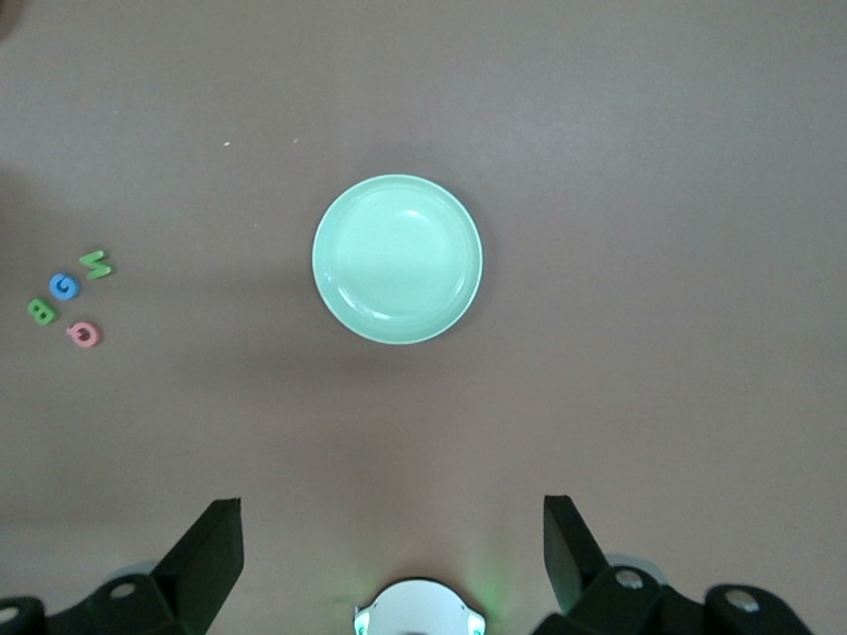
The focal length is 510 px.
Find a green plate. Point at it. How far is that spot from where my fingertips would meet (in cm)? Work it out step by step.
Where the fingertips would meet: pixel (392, 505), depth ≈ 16.4 cm
Green plate: pixel (399, 248), depth ≈ 61.4 cm
Forward = object depth − fingertip depth = 61.4 − 16.4 = 45.0 cm
Right of the fingertips ≈ -2.2 cm
Down from the fingertips ≈ -14.5 cm
Distance = √(forward² + right² + down²) = √(45.0² + (-2.2)² + (-14.5)²) = 47.3 cm
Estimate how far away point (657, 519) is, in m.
0.693
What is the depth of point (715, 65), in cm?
55.5
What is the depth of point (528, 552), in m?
0.713
